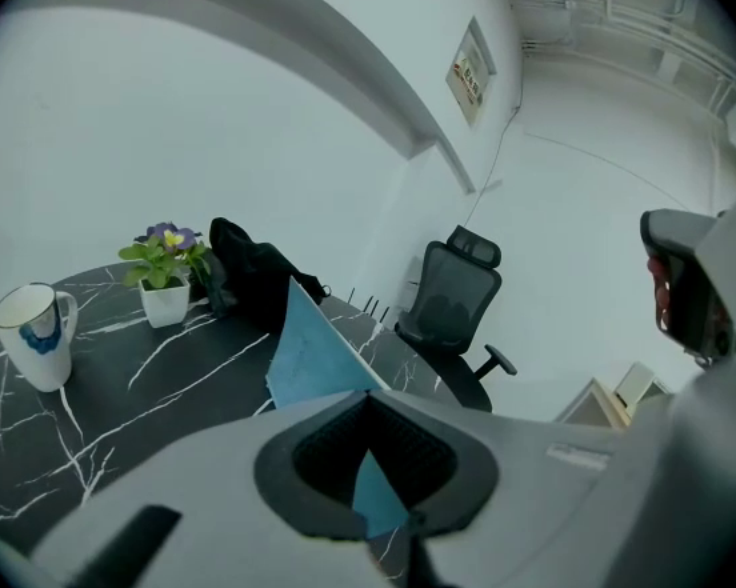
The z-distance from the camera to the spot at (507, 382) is 119.6 centimeters.
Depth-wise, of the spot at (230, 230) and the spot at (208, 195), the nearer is the spot at (230, 230).
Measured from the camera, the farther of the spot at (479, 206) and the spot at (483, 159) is the spot at (479, 206).
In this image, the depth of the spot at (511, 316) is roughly 121.5 centimeters.
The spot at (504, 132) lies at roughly 110.1 centimeters from the camera.
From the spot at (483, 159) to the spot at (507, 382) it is 152.6 centimeters.
